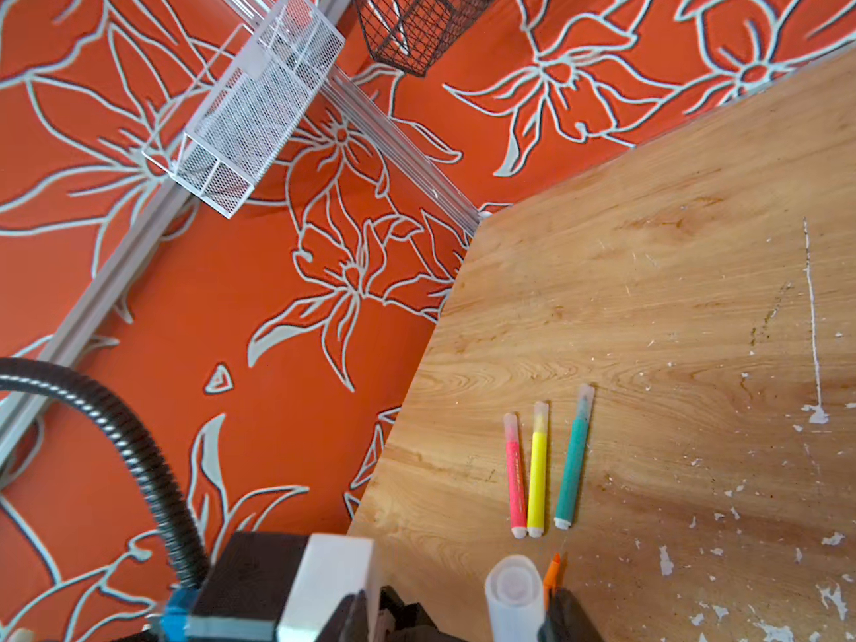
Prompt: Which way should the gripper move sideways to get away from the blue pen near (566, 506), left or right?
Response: left

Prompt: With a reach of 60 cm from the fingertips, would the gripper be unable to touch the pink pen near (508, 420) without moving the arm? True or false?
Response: false

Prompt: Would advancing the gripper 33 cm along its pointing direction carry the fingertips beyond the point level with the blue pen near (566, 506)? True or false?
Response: true

